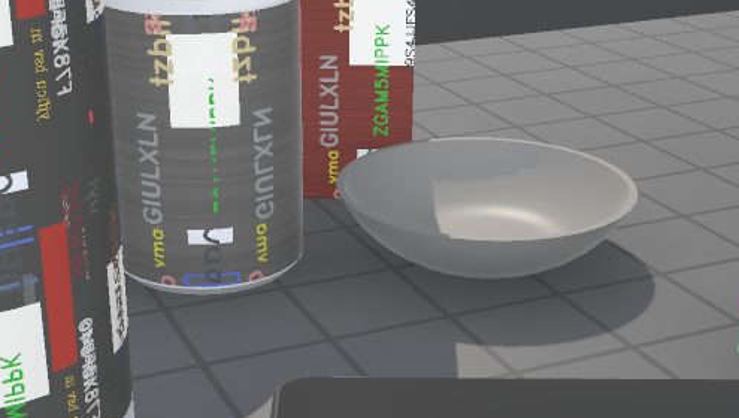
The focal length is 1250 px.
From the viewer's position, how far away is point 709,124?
0.660m

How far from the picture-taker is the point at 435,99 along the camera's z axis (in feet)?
2.301

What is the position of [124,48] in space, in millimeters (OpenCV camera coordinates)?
(-84, -55, 430)

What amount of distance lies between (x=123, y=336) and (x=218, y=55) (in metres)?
0.152

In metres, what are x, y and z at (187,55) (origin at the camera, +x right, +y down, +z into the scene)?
(-0.062, -0.052, 0.424)

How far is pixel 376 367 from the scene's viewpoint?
0.409 meters

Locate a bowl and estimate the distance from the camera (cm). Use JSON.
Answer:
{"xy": [485, 203], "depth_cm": 53.2}

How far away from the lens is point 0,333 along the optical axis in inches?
10.35

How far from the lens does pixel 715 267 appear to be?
1.600 ft

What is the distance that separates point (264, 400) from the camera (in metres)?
0.388

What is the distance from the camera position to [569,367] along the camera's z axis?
1.348ft

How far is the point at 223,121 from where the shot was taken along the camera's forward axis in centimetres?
43.4

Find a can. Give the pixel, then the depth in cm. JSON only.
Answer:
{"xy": [206, 123], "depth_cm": 43.3}
